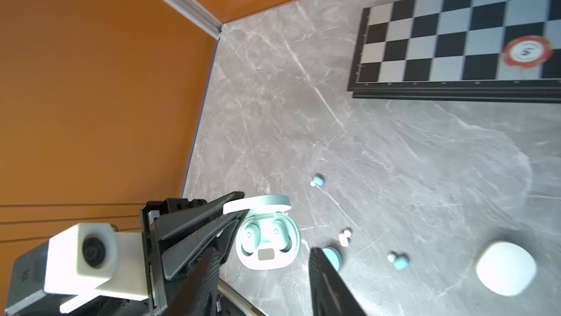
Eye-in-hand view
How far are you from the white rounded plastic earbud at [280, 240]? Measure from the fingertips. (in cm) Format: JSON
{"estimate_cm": 8.9}

